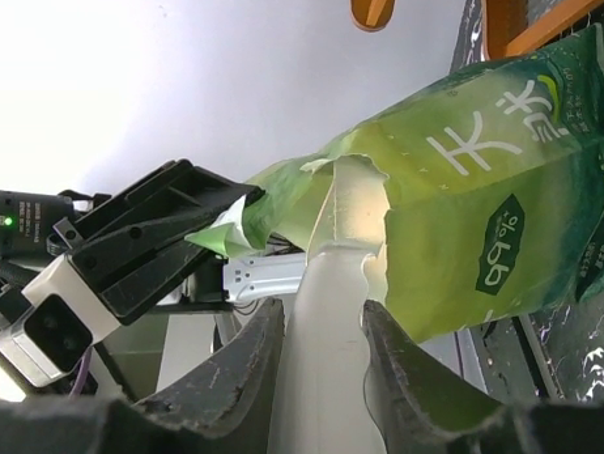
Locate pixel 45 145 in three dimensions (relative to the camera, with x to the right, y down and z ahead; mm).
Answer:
(-436, -138, 898)

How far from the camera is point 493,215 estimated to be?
0.688 ft

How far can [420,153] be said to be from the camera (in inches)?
8.06

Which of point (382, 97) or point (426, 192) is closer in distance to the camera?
point (426, 192)

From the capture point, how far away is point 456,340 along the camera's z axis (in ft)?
2.427

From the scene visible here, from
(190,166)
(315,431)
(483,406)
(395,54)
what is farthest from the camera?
(395,54)

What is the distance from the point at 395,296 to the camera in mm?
193

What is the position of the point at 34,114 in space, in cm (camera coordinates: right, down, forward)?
(-42.9, -18.0, 85.0)

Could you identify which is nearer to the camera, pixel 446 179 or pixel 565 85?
pixel 446 179

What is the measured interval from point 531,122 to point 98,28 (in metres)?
0.688

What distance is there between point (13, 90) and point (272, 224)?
0.741m

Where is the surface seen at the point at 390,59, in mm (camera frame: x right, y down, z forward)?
(133, -252, 770)

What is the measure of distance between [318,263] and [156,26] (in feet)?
2.233

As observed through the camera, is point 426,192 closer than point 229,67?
Yes

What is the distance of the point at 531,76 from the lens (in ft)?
0.749

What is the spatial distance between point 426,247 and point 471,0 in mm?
575

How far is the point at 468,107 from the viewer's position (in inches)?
8.68

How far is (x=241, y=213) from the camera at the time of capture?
0.265 meters

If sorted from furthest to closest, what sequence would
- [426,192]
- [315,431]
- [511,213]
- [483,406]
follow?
[511,213] → [426,192] → [315,431] → [483,406]

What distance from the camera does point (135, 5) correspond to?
0.715m

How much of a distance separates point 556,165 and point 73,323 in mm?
293

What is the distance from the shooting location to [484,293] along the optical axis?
22.7 cm

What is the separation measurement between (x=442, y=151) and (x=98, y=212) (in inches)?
9.25
